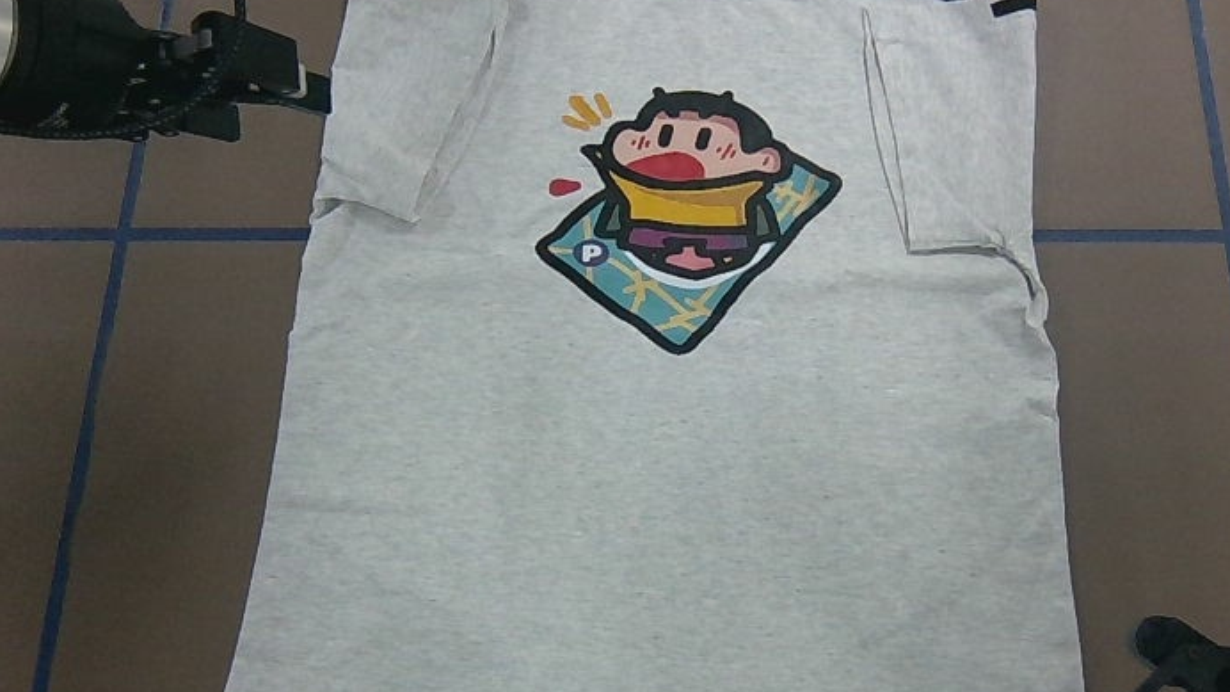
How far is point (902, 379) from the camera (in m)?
0.857
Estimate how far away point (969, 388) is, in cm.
85.8
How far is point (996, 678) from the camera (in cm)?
78.9
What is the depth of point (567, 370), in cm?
85.8
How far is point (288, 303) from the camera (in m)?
0.880
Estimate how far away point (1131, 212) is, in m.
0.908
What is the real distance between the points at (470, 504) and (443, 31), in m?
0.373
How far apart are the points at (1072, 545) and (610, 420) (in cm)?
31.9
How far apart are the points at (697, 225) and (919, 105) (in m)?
0.194
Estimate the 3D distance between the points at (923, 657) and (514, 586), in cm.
26.7
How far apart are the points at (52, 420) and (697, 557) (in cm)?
45.0
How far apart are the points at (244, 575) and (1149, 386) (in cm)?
62.1
